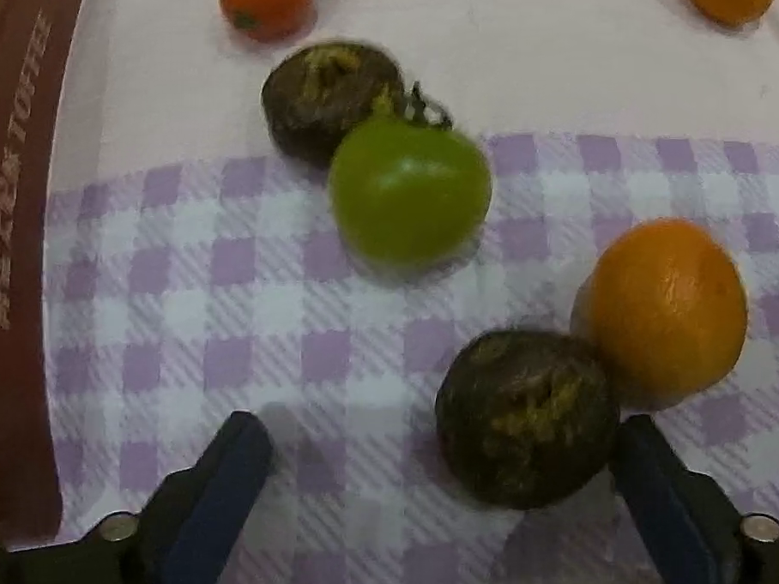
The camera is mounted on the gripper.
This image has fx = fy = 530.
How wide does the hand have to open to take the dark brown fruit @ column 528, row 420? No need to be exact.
40 mm.

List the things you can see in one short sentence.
There are two dark brown round fruits, a green tomato-like fruit, some orange and reddish-orange fruits, a brown package with lettering, a purple and white checked cloth and two dark gripper fingers.

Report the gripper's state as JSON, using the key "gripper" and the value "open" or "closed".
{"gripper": "open"}

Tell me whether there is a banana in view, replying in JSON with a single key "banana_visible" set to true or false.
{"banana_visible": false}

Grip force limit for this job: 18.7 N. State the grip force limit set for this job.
18.7 N

